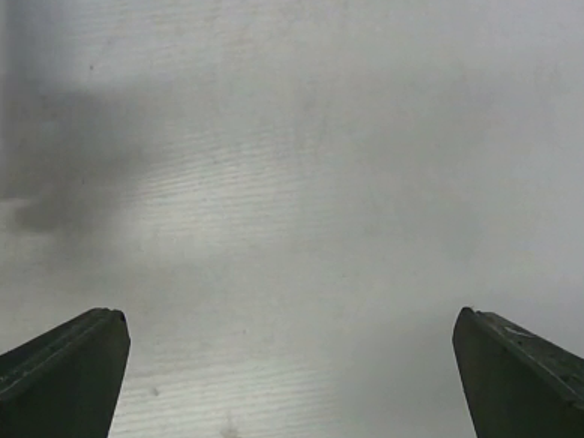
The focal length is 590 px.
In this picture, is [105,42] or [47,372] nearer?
[47,372]

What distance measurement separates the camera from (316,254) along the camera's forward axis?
0.344m

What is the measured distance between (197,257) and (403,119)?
144 mm

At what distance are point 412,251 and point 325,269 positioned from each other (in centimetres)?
5.1

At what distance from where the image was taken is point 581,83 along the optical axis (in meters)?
0.343

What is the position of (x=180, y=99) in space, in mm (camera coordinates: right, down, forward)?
(-66, -70, 351)

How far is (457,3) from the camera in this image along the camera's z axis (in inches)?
13.72

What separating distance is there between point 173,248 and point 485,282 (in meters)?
0.182

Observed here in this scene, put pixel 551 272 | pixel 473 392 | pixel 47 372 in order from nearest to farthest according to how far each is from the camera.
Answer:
pixel 47 372 → pixel 473 392 → pixel 551 272

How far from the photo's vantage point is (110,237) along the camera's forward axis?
349 mm

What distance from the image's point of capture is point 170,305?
345 millimetres

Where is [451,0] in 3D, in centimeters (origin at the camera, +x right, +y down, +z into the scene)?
(9.3, -12.8, 34.9)

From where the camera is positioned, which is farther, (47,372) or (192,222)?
(192,222)

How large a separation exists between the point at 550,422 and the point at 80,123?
32.1 cm

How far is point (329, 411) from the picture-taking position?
1.112 feet

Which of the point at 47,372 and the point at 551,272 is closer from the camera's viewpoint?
the point at 47,372

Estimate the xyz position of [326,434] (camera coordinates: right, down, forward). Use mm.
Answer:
(20, 125, 338)

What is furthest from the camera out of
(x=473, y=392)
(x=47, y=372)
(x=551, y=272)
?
(x=551, y=272)

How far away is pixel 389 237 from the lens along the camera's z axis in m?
0.343

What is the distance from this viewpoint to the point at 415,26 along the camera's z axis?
1.144ft

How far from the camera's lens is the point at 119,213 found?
34.9 cm

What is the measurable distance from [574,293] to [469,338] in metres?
0.232

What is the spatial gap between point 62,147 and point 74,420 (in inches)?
10.49
